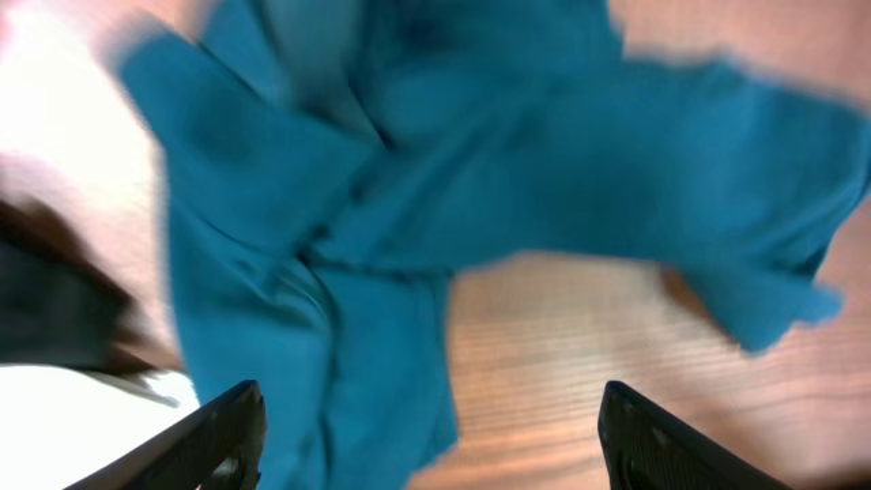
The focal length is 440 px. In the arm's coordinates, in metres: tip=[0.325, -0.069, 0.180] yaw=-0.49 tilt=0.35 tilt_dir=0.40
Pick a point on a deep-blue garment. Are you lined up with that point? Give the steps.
Deep-blue garment: pixel (406, 138)
Going straight down, the gripper lands at: (369, 246)
Error right in the picture ≈ 0.023 m
Error up in the picture ≈ 0.065 m
Picture right, in the arm's axes = (cos(yaw), sin(yaw)) = (cos(-0.49), sin(-0.49)) = (0.882, -0.471)
Picture up, in the arm's axes = (-sin(yaw), cos(yaw)) = (0.471, 0.882)
Move = error right × picture right + error up × picture up = 0.023 × (0.882, -0.471) + 0.065 × (0.471, 0.882) = (0.051, 0.046) m
Target = tip + move = (0.325, -0.069) + (0.051, 0.046) = (0.376, -0.023) m
Length of the move = √(0.051² + 0.046²) = 0.069 m
Lined up (within 0.02 m)? 0.069 ≥ 0.02, so no
